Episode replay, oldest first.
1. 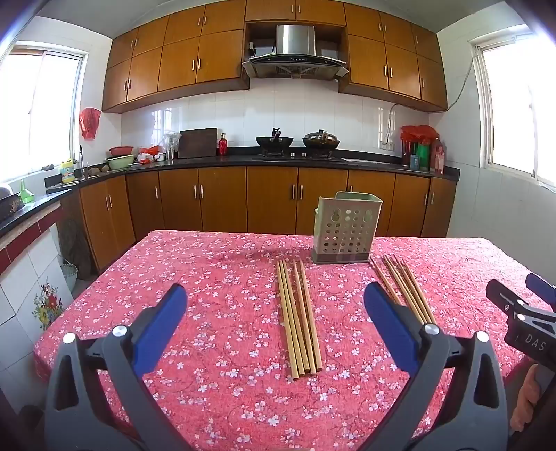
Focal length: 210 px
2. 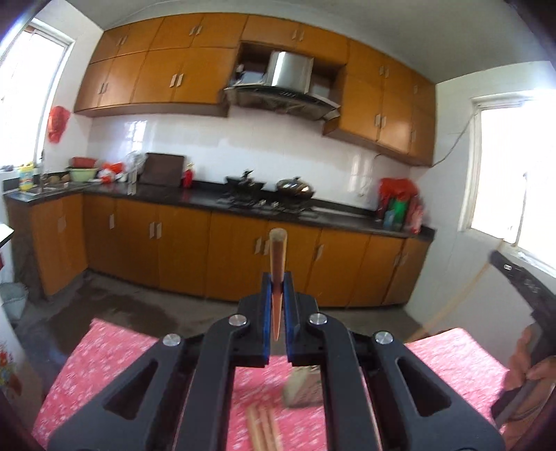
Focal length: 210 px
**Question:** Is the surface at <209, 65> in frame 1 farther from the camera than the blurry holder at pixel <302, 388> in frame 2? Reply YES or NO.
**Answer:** YES

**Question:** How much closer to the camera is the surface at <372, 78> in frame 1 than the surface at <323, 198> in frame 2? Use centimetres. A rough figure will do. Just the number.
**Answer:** 62

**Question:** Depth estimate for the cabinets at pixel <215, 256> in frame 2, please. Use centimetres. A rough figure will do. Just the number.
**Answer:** 142

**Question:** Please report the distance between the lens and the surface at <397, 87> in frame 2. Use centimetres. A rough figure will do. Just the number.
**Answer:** 143

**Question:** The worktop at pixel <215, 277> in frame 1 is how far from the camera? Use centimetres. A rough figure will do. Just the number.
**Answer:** 38

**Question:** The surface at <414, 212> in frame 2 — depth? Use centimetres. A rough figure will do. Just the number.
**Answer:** 169

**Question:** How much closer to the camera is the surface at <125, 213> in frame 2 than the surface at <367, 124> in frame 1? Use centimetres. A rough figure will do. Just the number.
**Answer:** 61

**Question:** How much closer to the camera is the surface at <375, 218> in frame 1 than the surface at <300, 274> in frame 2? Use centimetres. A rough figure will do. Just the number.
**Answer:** 112

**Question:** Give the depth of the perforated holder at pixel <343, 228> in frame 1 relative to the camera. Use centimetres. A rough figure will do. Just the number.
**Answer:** 41

